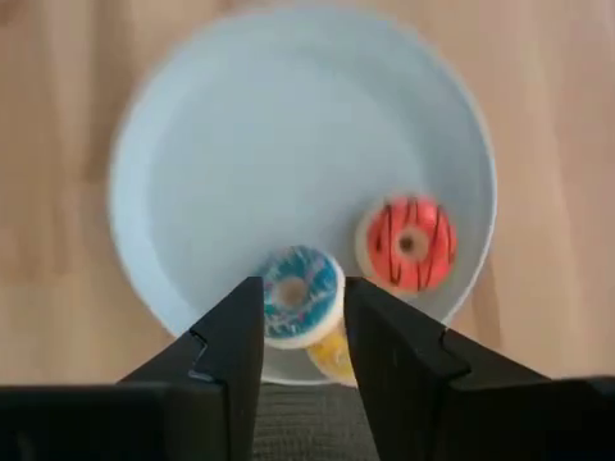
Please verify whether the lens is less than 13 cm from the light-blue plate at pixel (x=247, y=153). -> Nope
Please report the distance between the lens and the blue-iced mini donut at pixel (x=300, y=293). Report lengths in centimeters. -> About 18.8 cm
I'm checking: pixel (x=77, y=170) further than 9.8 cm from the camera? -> Yep
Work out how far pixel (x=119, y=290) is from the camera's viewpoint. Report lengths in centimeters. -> About 21.2 cm
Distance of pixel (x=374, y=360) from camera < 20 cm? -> Yep
